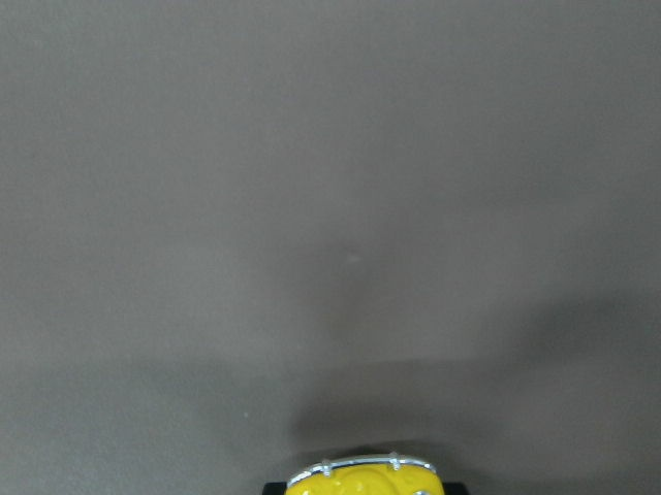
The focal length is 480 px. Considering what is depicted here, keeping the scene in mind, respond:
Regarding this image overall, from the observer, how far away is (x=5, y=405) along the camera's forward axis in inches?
6.00

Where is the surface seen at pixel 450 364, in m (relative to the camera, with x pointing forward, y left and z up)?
(0.158, -0.040, -0.038)

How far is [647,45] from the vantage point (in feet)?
0.45

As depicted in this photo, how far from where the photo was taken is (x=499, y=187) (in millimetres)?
144

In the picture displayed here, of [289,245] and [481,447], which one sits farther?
[481,447]

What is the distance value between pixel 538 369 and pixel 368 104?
103mm

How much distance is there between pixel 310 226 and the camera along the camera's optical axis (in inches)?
5.65

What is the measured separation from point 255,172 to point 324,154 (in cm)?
2.1

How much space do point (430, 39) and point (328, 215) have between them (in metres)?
0.06

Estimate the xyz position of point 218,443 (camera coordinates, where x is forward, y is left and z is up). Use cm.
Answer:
(16.0, 3.8, -6.5)

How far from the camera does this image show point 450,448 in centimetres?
16.6

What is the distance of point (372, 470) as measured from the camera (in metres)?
0.14

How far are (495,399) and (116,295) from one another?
0.13m

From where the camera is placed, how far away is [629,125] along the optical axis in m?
0.14

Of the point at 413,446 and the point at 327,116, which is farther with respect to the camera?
the point at 413,446

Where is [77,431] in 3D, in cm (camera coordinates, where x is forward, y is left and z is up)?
(15.6, 8.3, -6.0)

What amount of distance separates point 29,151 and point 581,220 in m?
0.16

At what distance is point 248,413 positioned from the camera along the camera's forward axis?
0.16 m

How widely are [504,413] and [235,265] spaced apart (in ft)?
0.34

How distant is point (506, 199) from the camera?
0.14 m
